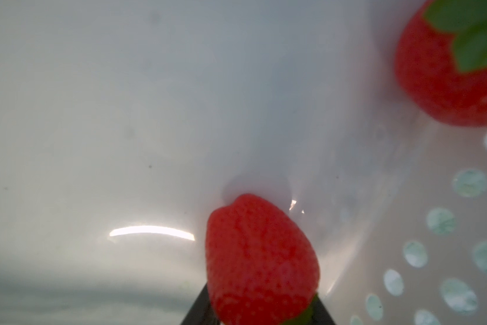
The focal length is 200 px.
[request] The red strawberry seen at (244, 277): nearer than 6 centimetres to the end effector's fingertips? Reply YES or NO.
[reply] YES.
